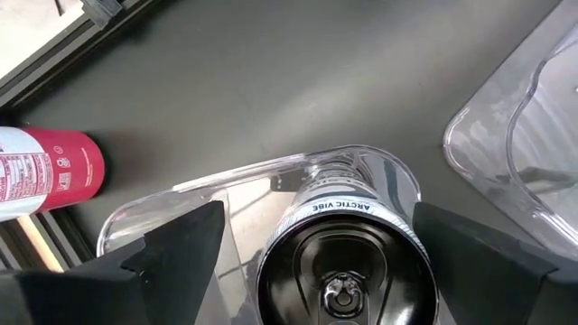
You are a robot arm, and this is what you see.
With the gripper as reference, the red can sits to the left.
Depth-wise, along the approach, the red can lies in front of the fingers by 99 mm.
